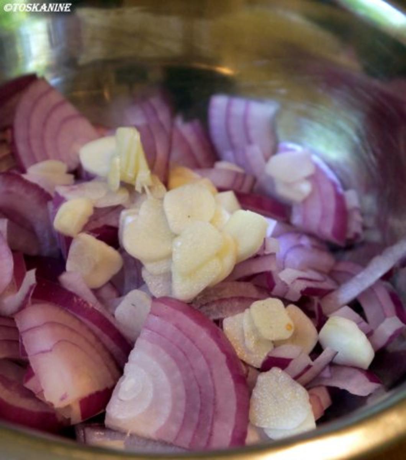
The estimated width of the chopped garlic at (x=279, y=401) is 0.016 meters.
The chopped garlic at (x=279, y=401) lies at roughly 0.243 meters from the camera.
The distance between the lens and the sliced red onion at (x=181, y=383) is 0.241 meters.
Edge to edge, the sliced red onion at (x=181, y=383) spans 0.036 meters.
